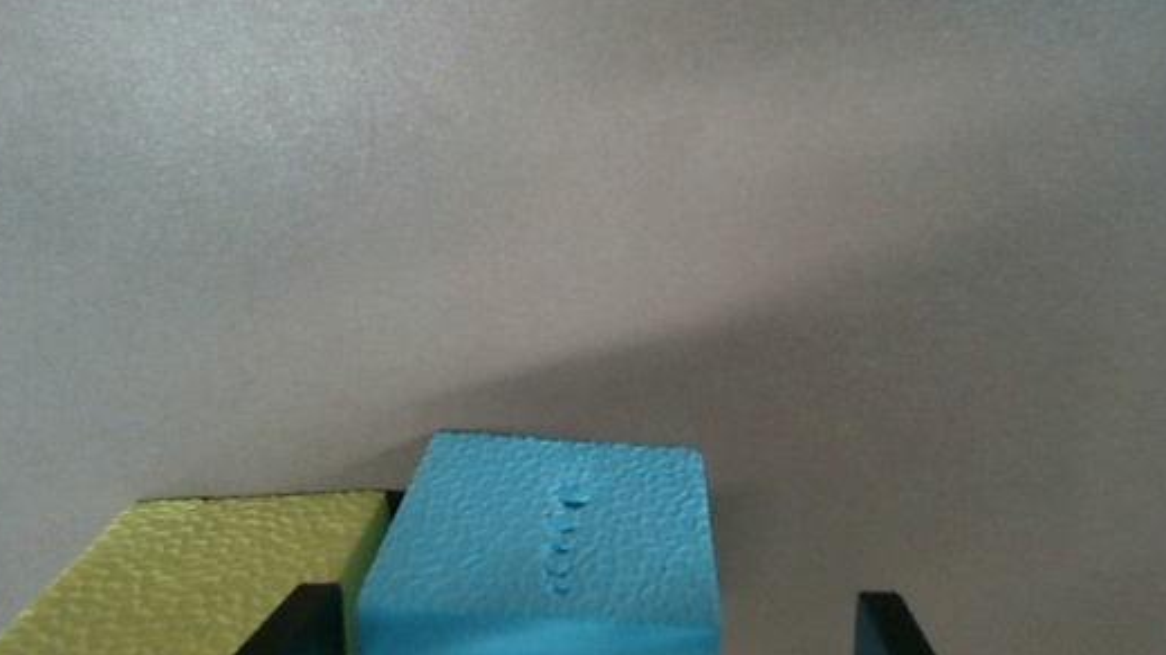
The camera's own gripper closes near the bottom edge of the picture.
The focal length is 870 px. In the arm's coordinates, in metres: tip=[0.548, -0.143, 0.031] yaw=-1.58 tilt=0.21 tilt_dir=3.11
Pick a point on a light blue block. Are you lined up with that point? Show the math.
Light blue block: at (541, 595)
Spot straight below the gripper: (600, 636)
Gap right in the picture ≈ -0.008 m
Gap up in the picture ≈ 0.020 m
Picture right, in the arm's axes = (cos(yaw), sin(yaw)) = (cos(-1.58), sin(-1.58)) = (-0.009, -1.000)
Picture up, in the arm's axes = (-sin(yaw), cos(yaw)) = (1.000, -0.009)
Move = gap right × picture right + gap up × picture up = -0.008 × (-0.009, -1.000) + 0.020 × (1.000, -0.009) = (0.020, 0.008) m
Goal = tip + move = (0.548, -0.143) + (0.020, 0.008) = (0.568, -0.135) m
Distance to move = √(0.020² + 0.008²) = 0.022 m
Lined up (within 0.02 m)? 0.022 ≥ 0.02, so no
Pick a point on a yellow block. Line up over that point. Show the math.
Yellow block: at (178, 584)
Spot straight below the gripper: (600, 636)
Gap right in the picture ≈ -0.084 m
Gap up in the picture ≈ 0.006 m
Picture right, in the arm's axes = (cos(yaw), sin(yaw)) = (cos(-1.58), sin(-1.58)) = (-0.009, -1.000)
Picture up, in the arm's axes = (-sin(yaw), cos(yaw)) = (1.000, -0.009)
Move = gap right × picture right + gap up × picture up = -0.084 × (-0.009, -1.000) + 0.006 × (1.000, -0.009) = (0.007, 0.084) m
Goal = tip + move = (0.548, -0.143) + (0.007, 0.084) = (0.555, -0.059) m
Distance to move = √(0.007² + 0.084²) = 0.084 m
Lined up before the move (within 0.02 m)? 0.084 ≥ 0.02, so no
